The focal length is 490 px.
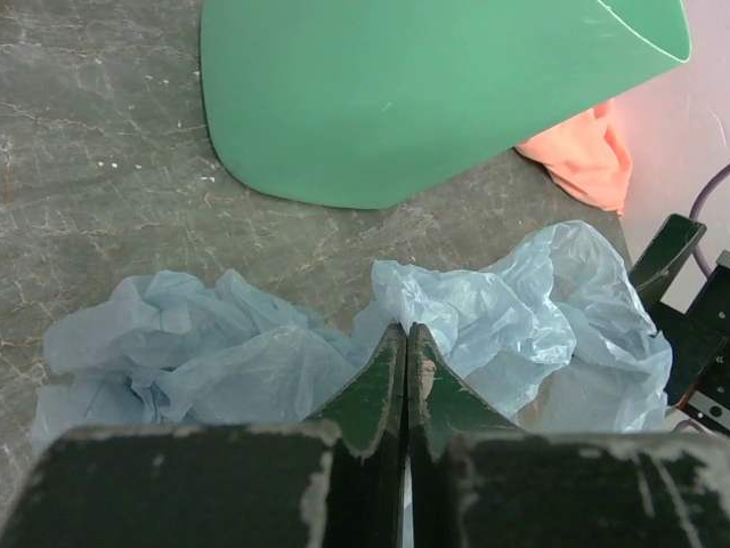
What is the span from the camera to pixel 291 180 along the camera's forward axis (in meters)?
0.349

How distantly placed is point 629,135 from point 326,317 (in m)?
0.654

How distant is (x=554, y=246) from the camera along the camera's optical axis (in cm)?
20.4

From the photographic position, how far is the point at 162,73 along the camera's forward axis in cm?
35.8

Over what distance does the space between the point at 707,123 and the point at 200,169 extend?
71.0 cm

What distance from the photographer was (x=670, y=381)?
0.849ft

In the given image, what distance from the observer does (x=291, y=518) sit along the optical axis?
30mm

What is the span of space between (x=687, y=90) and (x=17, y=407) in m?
0.859

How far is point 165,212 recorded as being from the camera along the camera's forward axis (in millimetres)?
334

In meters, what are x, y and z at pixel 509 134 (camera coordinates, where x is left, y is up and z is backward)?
(-0.090, 0.087, -0.298)

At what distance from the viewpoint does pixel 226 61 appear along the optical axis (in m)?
0.322

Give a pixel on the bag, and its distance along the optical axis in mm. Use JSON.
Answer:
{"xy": [516, 304], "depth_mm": 188}

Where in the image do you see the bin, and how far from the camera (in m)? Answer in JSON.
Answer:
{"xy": [402, 90], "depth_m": 0.245}

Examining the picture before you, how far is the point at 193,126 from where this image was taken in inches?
14.22

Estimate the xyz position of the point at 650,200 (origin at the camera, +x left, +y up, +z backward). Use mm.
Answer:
(-457, 118, -744)

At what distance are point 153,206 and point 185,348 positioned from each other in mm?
136

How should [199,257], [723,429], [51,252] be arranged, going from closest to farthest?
[723,429] → [51,252] → [199,257]

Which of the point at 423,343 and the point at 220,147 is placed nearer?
the point at 423,343

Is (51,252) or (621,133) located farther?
(621,133)
